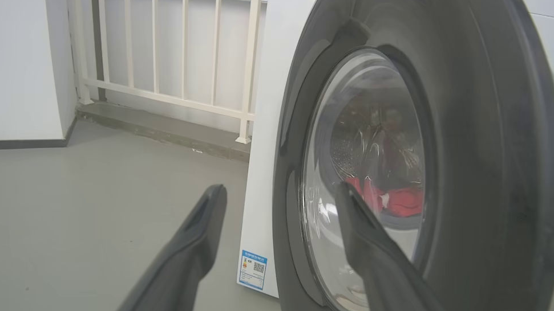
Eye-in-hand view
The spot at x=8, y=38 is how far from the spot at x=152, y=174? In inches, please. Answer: 33.3 inches.
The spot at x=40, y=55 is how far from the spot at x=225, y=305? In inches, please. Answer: 52.7 inches.
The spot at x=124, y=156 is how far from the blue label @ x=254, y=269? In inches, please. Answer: 39.8 inches.
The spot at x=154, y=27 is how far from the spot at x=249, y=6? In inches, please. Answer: 18.6 inches.
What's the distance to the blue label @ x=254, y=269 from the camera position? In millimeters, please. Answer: 701 millimeters.
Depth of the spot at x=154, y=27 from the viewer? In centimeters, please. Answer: 127.1 centimeters.
